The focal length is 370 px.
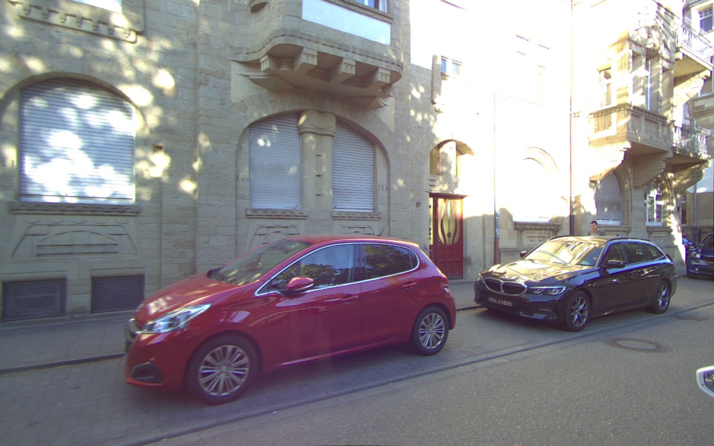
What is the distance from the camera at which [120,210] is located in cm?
607

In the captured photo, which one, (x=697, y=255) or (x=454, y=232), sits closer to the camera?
(x=454, y=232)

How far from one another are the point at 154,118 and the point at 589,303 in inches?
313

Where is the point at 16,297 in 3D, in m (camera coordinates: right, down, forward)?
(-5.24, 1.06, 5.58)

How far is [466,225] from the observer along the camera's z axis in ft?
34.2

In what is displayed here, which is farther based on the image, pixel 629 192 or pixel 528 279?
pixel 629 192

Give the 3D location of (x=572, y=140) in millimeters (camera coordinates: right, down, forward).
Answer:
(7211, -2774, 12414)

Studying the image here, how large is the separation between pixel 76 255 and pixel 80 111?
2265mm

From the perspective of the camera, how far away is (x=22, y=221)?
547 centimetres

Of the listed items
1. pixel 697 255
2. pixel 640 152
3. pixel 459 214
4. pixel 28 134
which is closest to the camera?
pixel 28 134

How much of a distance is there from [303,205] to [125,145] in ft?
10.6

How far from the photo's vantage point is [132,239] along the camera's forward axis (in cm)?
618

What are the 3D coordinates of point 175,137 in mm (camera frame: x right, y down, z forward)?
(-3234, -1493, 6420)

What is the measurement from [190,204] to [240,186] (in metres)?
0.89

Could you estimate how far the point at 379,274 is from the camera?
430 cm

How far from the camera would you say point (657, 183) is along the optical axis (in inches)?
625

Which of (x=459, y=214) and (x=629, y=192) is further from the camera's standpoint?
(x=629, y=192)

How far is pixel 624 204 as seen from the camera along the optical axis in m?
14.1

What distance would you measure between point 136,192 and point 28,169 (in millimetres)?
1472

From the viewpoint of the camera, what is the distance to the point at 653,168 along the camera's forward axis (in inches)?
529

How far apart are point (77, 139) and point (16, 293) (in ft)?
8.05

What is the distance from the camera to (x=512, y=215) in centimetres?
1150

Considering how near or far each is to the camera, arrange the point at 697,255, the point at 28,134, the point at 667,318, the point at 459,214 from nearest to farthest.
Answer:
the point at 28,134 < the point at 667,318 < the point at 459,214 < the point at 697,255
